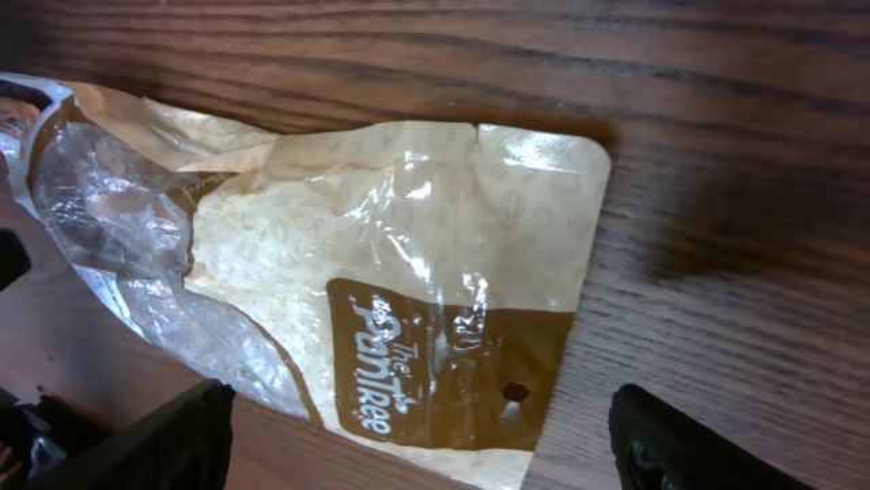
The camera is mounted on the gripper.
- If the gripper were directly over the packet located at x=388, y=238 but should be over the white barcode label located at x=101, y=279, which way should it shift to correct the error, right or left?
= left
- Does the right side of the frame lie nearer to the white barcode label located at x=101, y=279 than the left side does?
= no
